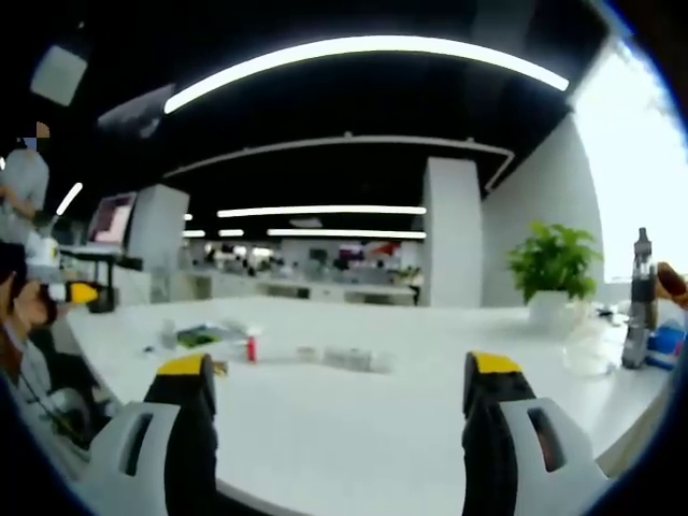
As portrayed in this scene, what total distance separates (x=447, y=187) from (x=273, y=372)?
312.3 centimetres

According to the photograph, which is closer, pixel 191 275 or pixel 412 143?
pixel 412 143

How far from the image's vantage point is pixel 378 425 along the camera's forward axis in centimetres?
19.4

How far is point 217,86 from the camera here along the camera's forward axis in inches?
57.26

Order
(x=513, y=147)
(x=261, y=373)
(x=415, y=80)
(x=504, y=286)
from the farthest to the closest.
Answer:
(x=504, y=286) > (x=513, y=147) > (x=415, y=80) > (x=261, y=373)

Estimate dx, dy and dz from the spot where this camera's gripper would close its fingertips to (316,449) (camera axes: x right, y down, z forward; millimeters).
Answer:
(-33, 119, 24)

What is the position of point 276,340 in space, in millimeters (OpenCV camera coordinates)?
(-147, 190, 484)

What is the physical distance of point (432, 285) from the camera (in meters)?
2.730

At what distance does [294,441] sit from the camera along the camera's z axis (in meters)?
0.161

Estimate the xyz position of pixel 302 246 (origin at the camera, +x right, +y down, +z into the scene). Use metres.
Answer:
(-0.848, -0.237, 5.013)

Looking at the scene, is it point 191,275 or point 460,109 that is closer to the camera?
point 460,109

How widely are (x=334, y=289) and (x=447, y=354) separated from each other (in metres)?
2.346

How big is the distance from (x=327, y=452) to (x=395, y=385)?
172 mm

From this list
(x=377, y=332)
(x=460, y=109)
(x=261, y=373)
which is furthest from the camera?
(x=460, y=109)

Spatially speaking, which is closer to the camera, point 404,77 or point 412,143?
point 404,77

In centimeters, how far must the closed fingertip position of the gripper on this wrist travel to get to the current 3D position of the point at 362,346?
38.4

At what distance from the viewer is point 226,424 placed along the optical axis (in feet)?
0.541

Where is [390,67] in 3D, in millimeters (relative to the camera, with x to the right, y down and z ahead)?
(485, -1853, 1606)

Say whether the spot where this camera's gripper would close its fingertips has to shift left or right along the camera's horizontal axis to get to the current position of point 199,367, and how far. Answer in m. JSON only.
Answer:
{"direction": "left", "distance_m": 0.076}

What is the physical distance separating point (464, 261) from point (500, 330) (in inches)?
93.03

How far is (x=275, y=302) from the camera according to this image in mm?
1090

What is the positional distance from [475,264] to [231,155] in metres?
3.903

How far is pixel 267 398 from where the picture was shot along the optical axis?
235mm

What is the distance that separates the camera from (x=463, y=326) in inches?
26.35

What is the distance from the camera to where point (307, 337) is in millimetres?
537

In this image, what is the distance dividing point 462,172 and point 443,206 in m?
0.634

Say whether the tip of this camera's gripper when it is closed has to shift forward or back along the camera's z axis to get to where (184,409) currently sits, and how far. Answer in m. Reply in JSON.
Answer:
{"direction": "back", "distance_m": 0.074}
